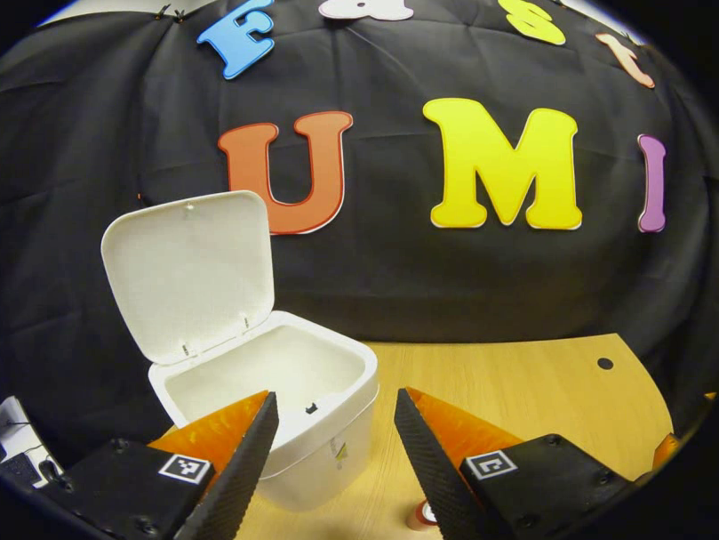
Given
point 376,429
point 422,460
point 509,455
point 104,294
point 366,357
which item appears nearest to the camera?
point 509,455

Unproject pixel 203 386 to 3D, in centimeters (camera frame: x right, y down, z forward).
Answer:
(-17.5, 14.9, 26.1)

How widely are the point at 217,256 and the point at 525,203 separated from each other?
55.3 centimetres

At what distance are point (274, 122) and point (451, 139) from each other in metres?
0.371

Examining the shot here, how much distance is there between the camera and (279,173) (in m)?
0.549

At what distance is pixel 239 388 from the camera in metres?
0.306

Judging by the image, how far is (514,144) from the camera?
459 millimetres

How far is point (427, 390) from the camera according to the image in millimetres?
517

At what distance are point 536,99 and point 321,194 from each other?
0.540 m

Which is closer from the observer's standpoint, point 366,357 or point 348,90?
point 366,357

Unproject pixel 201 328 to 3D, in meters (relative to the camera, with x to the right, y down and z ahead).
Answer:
(-0.175, 0.073, 0.275)

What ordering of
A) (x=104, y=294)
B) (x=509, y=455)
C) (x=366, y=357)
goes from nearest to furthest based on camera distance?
(x=509, y=455) → (x=366, y=357) → (x=104, y=294)

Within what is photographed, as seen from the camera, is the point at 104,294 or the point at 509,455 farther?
the point at 104,294

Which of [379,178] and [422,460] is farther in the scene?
[379,178]

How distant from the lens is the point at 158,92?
19.45 inches

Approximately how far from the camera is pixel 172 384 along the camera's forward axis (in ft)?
0.749

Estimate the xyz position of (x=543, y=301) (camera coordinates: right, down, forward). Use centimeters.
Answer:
(42.2, 7.6, 54.9)

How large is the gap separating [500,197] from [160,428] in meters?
1.172

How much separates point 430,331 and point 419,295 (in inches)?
4.40

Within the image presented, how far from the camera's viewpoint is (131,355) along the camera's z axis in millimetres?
566

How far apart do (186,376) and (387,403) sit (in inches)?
15.24

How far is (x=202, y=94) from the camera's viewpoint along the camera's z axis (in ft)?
1.674

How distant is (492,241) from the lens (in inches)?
20.95
